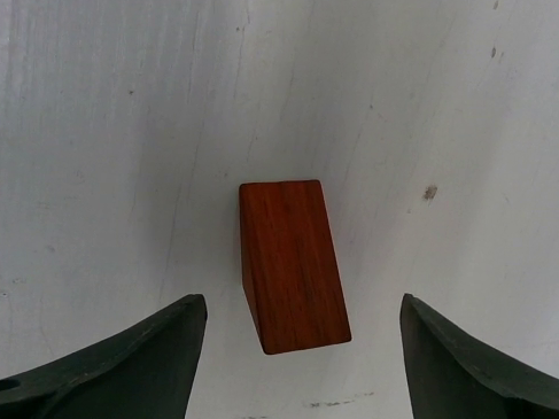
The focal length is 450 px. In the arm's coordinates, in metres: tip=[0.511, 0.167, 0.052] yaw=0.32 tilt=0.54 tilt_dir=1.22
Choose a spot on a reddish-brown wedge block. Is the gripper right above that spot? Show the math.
Reddish-brown wedge block: at (293, 292)
Where the gripper would land: (301, 303)
Offset right in the image ≈ -0.002 m
Offset up in the image ≈ 0.004 m
Image right, in the arm's axes = (cos(yaw), sin(yaw)) = (cos(0.32), sin(0.32)) = (0.949, 0.315)
Image up, in the arm's axes = (-sin(yaw), cos(yaw)) = (-0.315, 0.949)
Move = offset right × image right + offset up × image up = -0.002 × (0.949, 0.315) + 0.004 × (-0.315, 0.949) = (-0.003, 0.003) m
Goal = tip + move = (0.511, 0.167) + (-0.003, 0.003) = (0.508, 0.170) m
Length of the move = √((-0.003)² + 0.003²) = 0.004 m
Lined up (within 0.02 m)? 0.004 < 0.02, so yes
